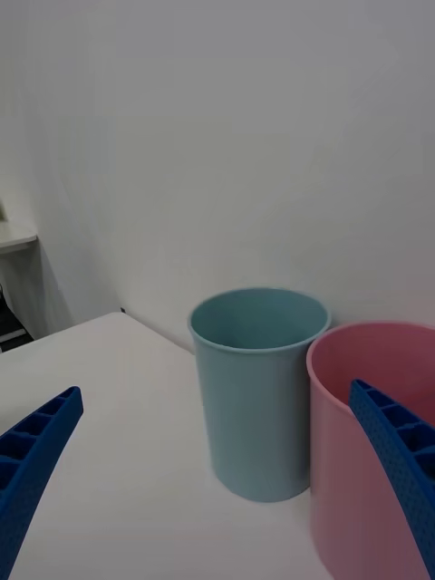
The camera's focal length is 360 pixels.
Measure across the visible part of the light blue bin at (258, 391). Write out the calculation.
Actual size ≈ 26.3 cm
Opposite edges: (236, 493), (263, 289)
Size in the image = √((263 - 236)² + (493 - 289)²) = 206 px
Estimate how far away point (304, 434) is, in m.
0.403
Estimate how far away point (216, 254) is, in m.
0.600
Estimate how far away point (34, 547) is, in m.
0.404
